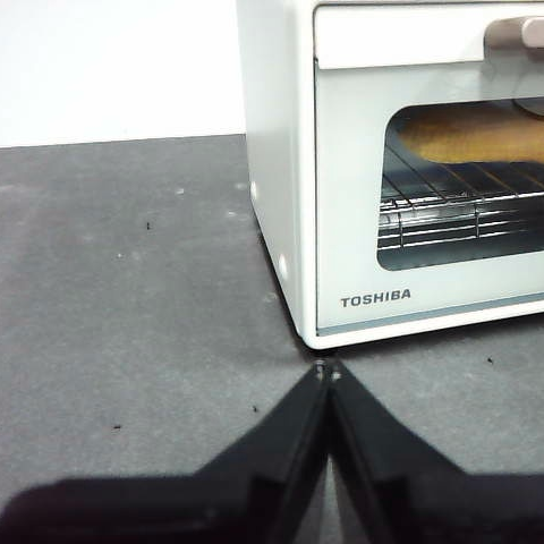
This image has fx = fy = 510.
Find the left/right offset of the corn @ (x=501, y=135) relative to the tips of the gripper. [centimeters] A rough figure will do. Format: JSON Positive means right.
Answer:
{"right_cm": 11}
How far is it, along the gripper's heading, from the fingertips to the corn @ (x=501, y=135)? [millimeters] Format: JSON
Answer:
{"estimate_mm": 236}
